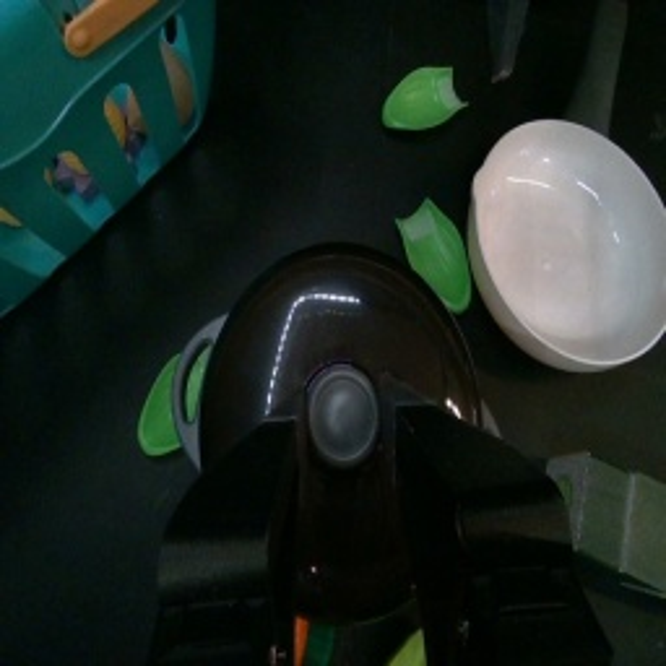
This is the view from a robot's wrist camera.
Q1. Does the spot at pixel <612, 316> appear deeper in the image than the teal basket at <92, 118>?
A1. yes

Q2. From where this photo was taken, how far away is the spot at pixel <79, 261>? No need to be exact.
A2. 23 cm

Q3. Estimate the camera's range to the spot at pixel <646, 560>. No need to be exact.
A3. 18 cm

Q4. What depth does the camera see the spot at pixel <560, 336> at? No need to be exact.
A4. 23 cm

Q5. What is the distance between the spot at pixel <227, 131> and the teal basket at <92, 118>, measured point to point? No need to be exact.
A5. 10 cm

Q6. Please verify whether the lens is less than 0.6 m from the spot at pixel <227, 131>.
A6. yes

